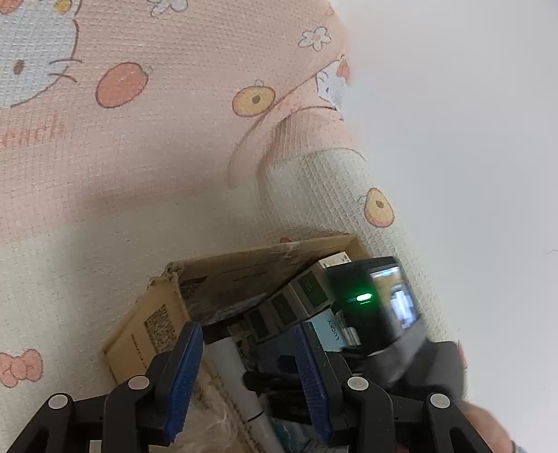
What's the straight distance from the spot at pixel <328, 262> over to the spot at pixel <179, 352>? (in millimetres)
255

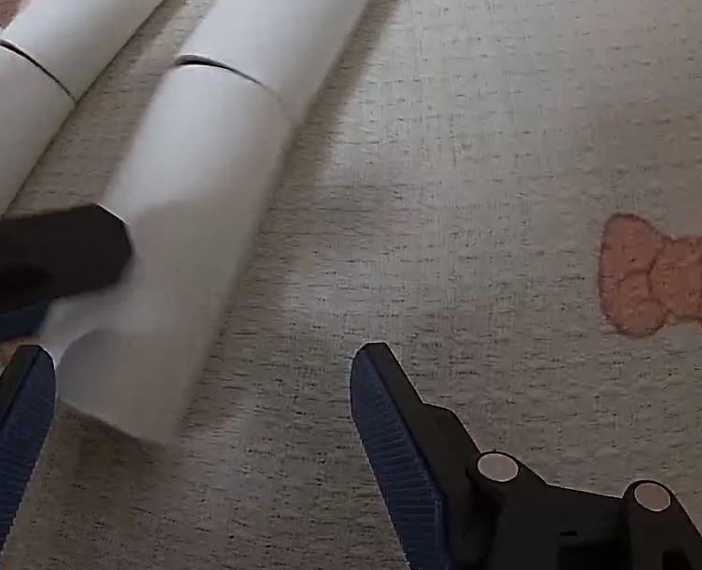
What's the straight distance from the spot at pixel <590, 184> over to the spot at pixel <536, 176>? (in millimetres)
18

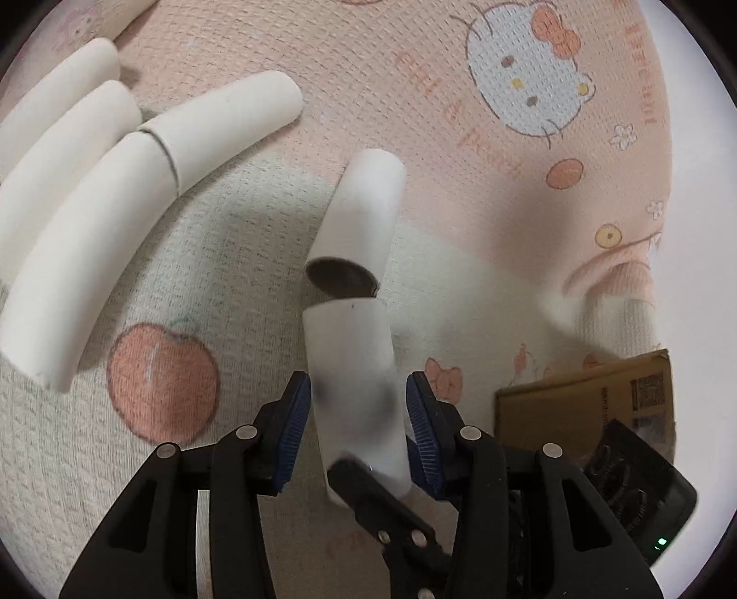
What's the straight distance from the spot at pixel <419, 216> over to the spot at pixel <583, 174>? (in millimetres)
295

